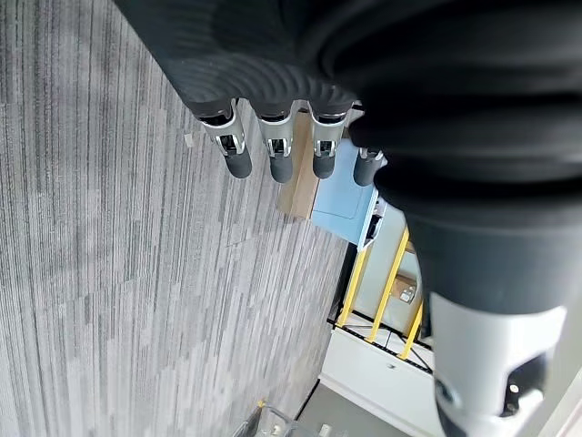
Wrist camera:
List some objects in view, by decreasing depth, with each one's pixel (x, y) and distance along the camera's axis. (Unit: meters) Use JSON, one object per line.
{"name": "brown cardboard box", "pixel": [296, 197], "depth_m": 1.187}
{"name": "light blue box", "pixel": [343, 208], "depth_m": 1.129}

